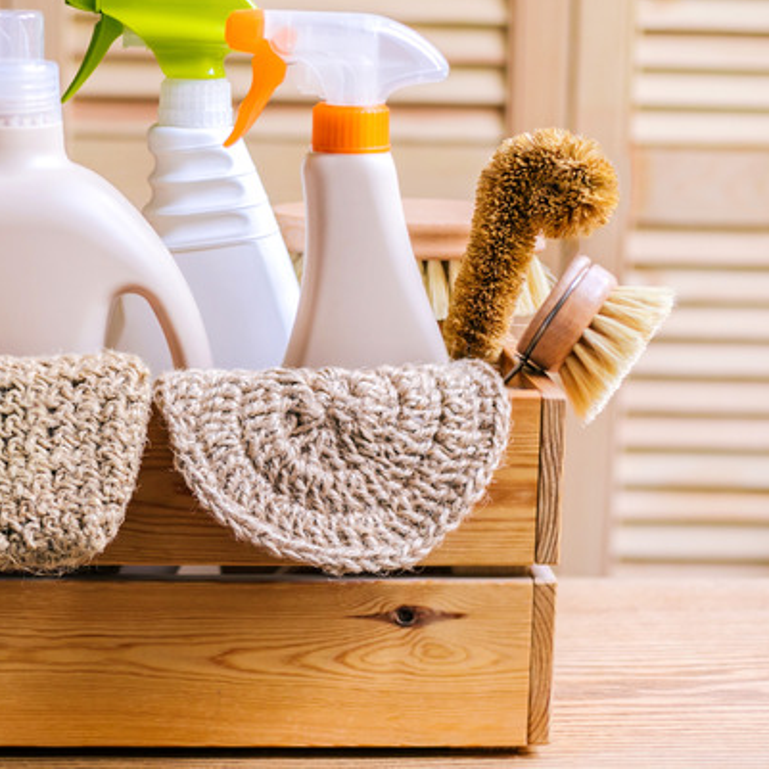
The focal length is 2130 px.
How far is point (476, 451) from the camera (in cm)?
95.6
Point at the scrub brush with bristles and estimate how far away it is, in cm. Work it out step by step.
Position in the image: (514, 225)
Endpoints: (451, 355), (578, 137)
Span in the image = √((578 - 451)² + (355 - 137)²) = 252 px
Actual span ≈ 11.6 cm
Depth = focal length × actual span / span in the image = 2130 × 11.6 / 252 = 98.0 cm
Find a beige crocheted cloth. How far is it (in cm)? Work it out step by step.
Position in the image: (338, 457)
Endpoints: (177, 453), (499, 457)
Span in the image = √((499 - 177)² + (457 - 453)²) = 322 px
Actual span ≈ 14.4 cm
Depth = focal length × actual span / span in the image = 2130 × 14.4 / 322 = 95.3 cm
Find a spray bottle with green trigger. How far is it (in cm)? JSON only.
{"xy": [194, 165], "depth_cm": 102.9}
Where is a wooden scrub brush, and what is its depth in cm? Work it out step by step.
Position in the image: (430, 250)
Endpoints: (275, 213), (553, 279)
Span in the image = √((553 - 275)² + (279 - 213)²) = 286 px
Actual span ≈ 15.1 cm
Depth = focal length × actual span / span in the image = 2130 × 15.1 / 286 = 112.5 cm
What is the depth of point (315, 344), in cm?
98.6
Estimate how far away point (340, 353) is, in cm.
98.5
